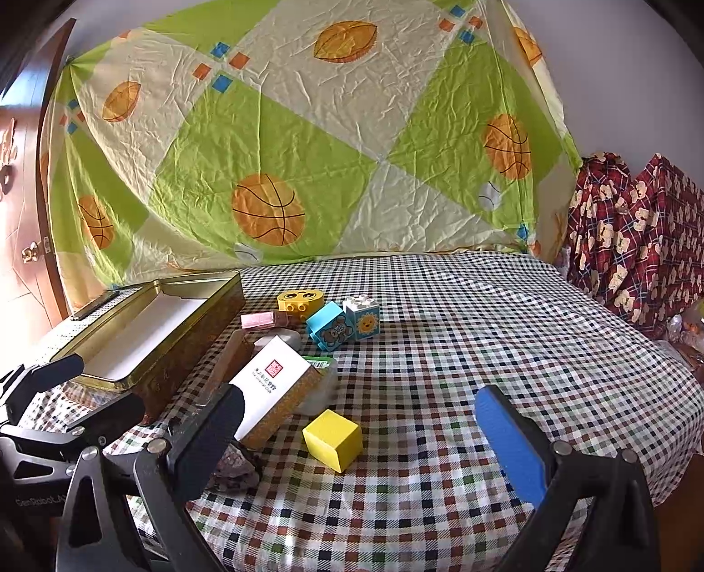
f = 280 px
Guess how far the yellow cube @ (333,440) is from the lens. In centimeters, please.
Roughly 15.0 cm from the viewpoint.
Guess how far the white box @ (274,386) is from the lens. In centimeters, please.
Roughly 17.7 cm from the viewpoint.
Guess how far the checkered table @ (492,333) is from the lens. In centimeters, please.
Roughly 29.8 cm from the viewpoint.
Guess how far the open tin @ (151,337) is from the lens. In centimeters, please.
Roughly 32.3 cm from the viewpoint.
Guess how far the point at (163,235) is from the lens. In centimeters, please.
Roughly 56.4 cm from the viewpoint.
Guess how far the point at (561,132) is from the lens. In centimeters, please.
Roughly 49.8 cm from the viewpoint.
